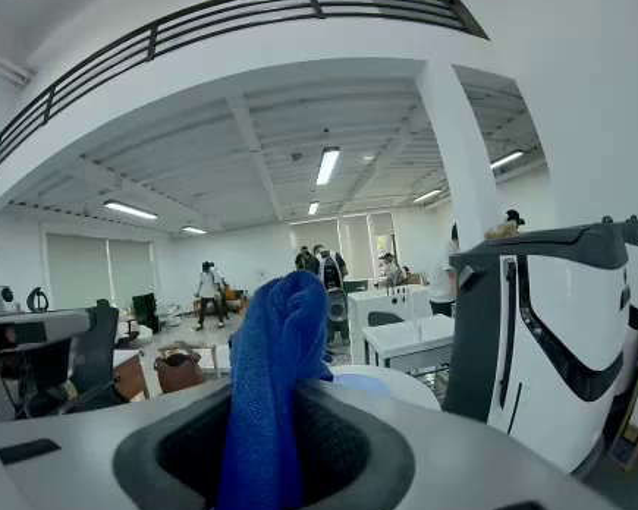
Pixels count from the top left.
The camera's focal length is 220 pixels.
Report the depth value at the blue cloth seen at 264,411. Answer in meters.
0.07
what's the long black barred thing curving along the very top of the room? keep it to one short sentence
it's a metal railing on an upper level.
I'm checking: the spot at pixel 440,396 further than 3 meters from the camera? Answer yes or no.
No.
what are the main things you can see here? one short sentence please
there's a cloth held up close, a big white and dark grey machine, some desks and chairs, a few people, ceiling lights and a railing up top.
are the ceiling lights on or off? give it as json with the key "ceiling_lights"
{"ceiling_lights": "on"}
